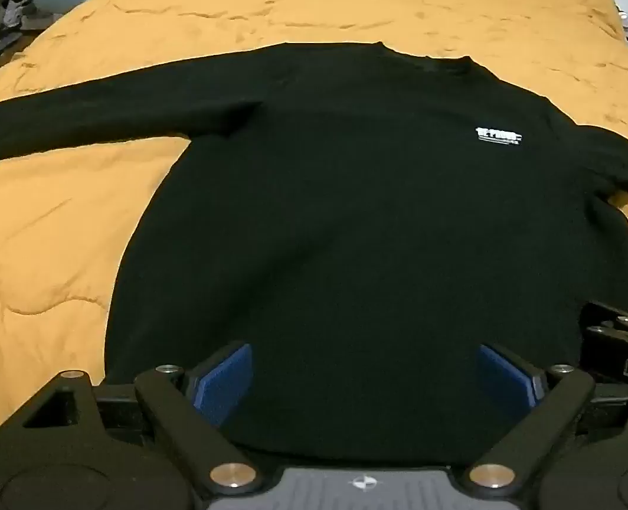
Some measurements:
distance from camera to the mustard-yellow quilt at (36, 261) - 0.363 meters
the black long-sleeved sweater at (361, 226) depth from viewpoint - 0.464 meters
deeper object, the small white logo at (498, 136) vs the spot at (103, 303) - the small white logo at (498, 136)
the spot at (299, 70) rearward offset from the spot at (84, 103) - 0.109 meters
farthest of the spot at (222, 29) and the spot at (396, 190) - the spot at (222, 29)
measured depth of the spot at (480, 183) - 0.536 meters
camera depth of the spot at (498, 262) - 0.455 meters
